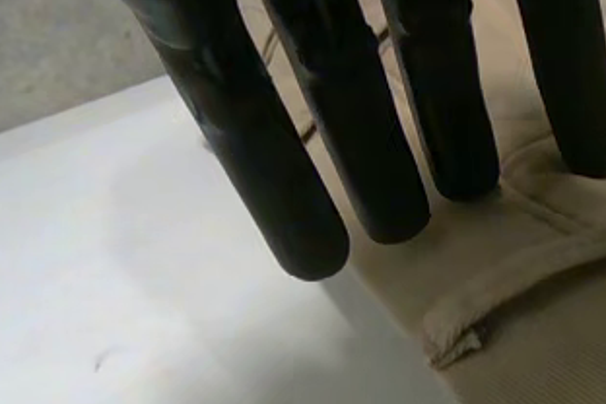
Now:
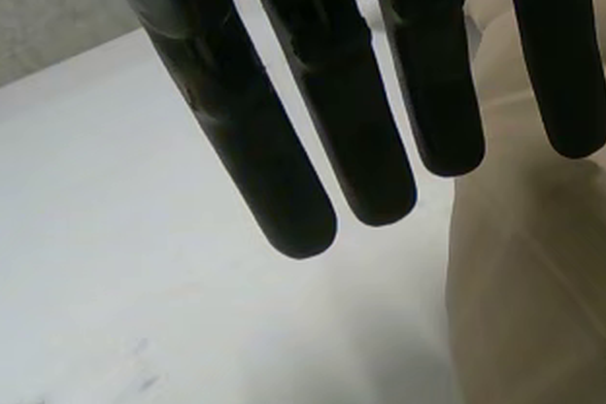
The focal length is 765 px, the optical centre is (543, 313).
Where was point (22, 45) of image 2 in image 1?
out of view
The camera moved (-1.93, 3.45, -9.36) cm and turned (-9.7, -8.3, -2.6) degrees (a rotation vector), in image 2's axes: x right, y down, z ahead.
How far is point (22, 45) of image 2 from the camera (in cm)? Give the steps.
Match in image 1: out of view, so can't triangulate
Depth ≈ 65.9 cm
